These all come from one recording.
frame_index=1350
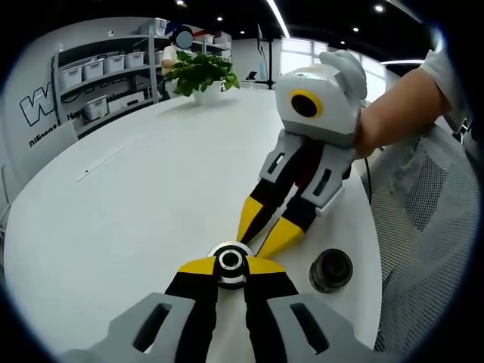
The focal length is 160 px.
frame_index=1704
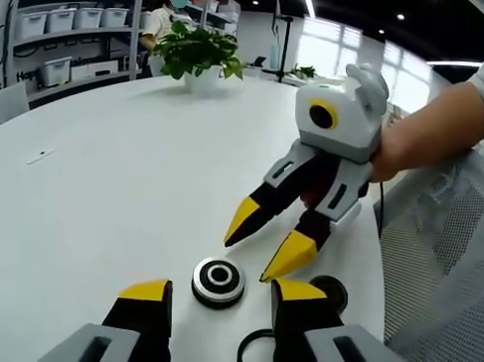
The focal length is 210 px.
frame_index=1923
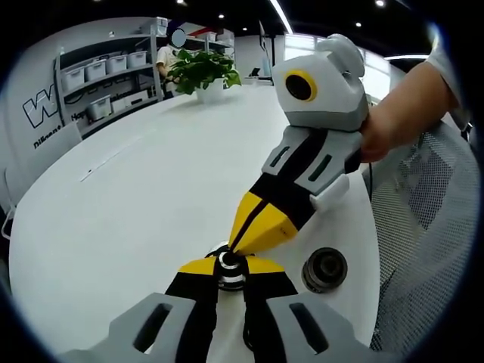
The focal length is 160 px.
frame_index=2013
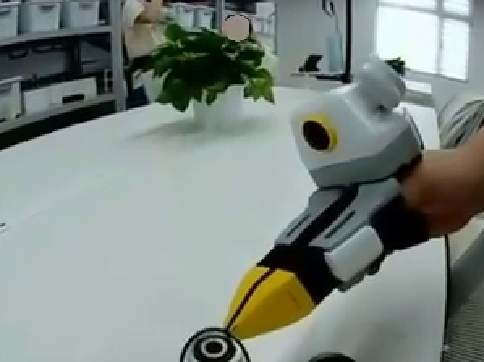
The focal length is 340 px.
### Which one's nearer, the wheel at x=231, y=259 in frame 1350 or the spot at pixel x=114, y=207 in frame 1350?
In the comparison between the wheel at x=231, y=259 in frame 1350 and the spot at pixel x=114, y=207 in frame 1350, the closer to the camera is the wheel at x=231, y=259 in frame 1350.

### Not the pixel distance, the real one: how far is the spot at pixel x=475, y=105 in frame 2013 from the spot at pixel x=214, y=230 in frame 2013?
The segment joining the spot at pixel x=475, y=105 in frame 2013 and the spot at pixel x=214, y=230 in frame 2013 has a length of 1.024m.

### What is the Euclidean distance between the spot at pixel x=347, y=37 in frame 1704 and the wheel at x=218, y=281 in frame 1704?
From the spot at pixel x=347, y=37 in frame 1704 to the wheel at x=218, y=281 in frame 1704 it is 5.850m.

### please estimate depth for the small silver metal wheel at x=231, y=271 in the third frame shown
The picture puts the small silver metal wheel at x=231, y=271 in the third frame shown at a depth of 0.114m.

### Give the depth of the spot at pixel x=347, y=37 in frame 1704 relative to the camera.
The distance from the camera to the spot at pixel x=347, y=37 in frame 1704 comes out to 3.845m.

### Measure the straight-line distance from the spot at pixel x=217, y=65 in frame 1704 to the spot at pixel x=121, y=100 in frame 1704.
distance from the spot at pixel x=217, y=65 in frame 1704 to the spot at pixel x=121, y=100 in frame 1704 is roughly 0.386m

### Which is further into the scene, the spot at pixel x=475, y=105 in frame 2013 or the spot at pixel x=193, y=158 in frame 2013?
Of the spot at pixel x=475, y=105 in frame 2013 and the spot at pixel x=193, y=158 in frame 2013, the more distant from the viewpoint is the spot at pixel x=475, y=105 in frame 2013.

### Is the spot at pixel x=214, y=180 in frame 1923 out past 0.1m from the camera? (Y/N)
Y

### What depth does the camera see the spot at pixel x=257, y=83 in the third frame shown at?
The spot at pixel x=257, y=83 in the third frame shown is at a depth of 1.576m.

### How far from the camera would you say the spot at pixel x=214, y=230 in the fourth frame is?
The z-distance from the camera to the spot at pixel x=214, y=230 in the fourth frame is 0.428m.

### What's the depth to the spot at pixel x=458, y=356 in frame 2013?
From the lens, the spot at pixel x=458, y=356 in frame 2013 is about 0.232m away.

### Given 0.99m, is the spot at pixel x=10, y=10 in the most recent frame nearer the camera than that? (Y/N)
N

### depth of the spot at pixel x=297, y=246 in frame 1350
The spot at pixel x=297, y=246 in frame 1350 is at a depth of 0.151m.

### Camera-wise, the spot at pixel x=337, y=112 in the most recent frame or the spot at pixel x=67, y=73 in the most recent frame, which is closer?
When the spot at pixel x=337, y=112 in the most recent frame and the spot at pixel x=67, y=73 in the most recent frame are compared by distance to the camera, the closer is the spot at pixel x=337, y=112 in the most recent frame.

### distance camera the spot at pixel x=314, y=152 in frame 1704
The distance from the camera to the spot at pixel x=314, y=152 in frame 1704 comes out to 0.197m.

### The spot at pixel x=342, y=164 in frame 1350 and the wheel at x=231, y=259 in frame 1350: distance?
In the real scene, the spot at pixel x=342, y=164 in frame 1350 and the wheel at x=231, y=259 in frame 1350 are separated by 0.125m, point to point.

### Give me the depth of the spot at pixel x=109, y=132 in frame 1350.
The distance between the lens and the spot at pixel x=109, y=132 in frame 1350 is 0.534m.

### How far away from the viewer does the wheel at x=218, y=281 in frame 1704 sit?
The wheel at x=218, y=281 in frame 1704 has a depth from the camera of 0.144m.

